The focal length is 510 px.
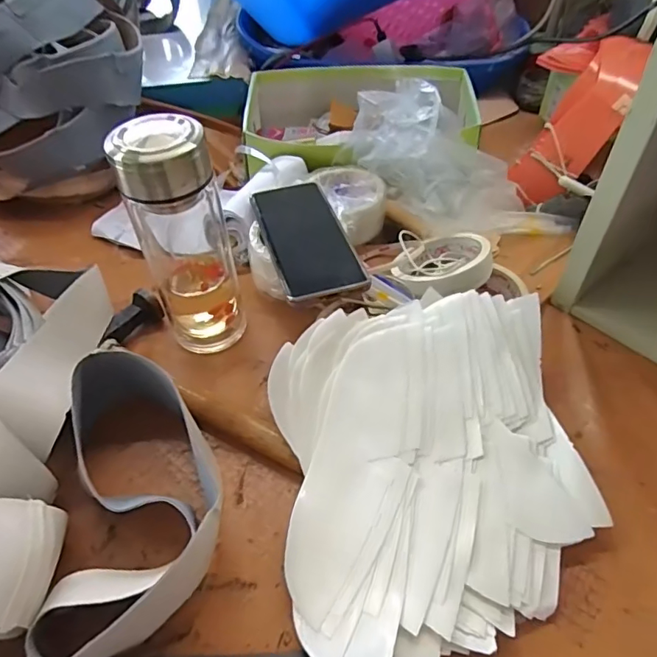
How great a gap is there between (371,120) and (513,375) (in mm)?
291

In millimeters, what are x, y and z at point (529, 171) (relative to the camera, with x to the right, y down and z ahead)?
(250, -195, 637)

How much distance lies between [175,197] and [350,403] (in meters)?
0.200

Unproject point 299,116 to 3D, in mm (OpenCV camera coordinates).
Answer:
(-43, -312, 753)

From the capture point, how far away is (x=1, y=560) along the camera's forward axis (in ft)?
0.961

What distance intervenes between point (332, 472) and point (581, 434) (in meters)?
0.204

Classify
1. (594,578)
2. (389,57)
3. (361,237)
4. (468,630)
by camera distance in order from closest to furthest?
(468,630), (594,578), (361,237), (389,57)

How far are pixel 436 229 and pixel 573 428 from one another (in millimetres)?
242

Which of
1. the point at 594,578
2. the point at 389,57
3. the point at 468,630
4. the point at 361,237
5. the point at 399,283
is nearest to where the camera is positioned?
the point at 468,630

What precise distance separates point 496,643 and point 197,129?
38.0cm

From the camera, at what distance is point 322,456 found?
1.241 feet

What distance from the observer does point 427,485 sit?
1.186 feet

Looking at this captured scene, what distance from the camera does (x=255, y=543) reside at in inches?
14.31

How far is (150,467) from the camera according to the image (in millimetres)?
401

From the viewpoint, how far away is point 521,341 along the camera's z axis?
0.415 metres

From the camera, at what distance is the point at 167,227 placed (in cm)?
52.1

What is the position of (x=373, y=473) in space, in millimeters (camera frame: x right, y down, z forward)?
(32, 103, 365)

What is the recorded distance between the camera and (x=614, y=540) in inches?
14.08

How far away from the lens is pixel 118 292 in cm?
55.2

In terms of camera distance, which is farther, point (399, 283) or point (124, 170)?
point (399, 283)

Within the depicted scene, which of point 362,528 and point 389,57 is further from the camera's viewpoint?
point 389,57

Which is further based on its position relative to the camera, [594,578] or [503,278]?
[503,278]

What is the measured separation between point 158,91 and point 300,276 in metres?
0.399
